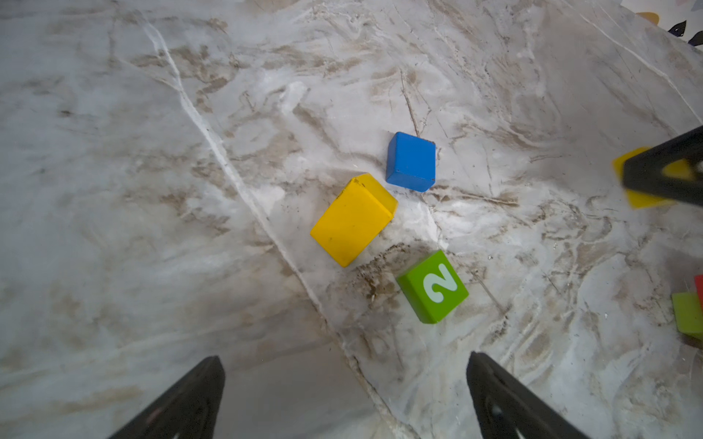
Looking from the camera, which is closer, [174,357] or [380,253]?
[174,357]

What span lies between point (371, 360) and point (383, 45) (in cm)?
22.8

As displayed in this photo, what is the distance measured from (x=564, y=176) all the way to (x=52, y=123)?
36.2 cm

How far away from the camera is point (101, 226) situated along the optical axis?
124 millimetres

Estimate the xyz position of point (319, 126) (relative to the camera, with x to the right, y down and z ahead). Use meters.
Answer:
(-0.020, -0.068, 0.172)

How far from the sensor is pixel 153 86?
150 millimetres

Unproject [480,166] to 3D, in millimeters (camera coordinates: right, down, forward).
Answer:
(107, -49, 199)

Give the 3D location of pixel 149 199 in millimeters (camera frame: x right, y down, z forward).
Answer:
(-106, -16, 132)

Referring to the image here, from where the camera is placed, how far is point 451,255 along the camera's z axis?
0.554ft

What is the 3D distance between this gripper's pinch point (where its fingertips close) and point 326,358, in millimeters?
41

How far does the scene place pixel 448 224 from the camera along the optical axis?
17.5 centimetres

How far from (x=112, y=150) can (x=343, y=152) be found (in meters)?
0.130

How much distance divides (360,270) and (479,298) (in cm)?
8.3

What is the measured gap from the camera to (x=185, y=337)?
0.119 metres

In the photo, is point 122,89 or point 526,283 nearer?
point 122,89

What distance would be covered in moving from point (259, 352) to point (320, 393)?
0.036m

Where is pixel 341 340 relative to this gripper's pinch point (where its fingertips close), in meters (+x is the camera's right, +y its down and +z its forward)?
(-0.003, 0.005, 0.042)

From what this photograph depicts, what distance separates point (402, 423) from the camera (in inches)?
5.20

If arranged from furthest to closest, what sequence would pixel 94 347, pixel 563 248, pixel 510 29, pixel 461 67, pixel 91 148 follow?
pixel 510 29 → pixel 461 67 → pixel 563 248 → pixel 91 148 → pixel 94 347

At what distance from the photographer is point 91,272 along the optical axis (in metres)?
0.117

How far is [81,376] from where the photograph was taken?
106 millimetres

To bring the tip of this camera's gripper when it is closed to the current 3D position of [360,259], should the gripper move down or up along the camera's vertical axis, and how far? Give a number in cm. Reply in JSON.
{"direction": "up", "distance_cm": 3.5}

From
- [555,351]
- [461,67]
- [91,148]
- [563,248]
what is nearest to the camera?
[91,148]

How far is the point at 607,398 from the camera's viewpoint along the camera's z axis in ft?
0.551

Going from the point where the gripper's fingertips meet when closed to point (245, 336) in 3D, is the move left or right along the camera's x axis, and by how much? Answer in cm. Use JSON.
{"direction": "left", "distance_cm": 5.1}

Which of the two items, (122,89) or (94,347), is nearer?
(94,347)

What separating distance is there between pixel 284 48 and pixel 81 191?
150 millimetres
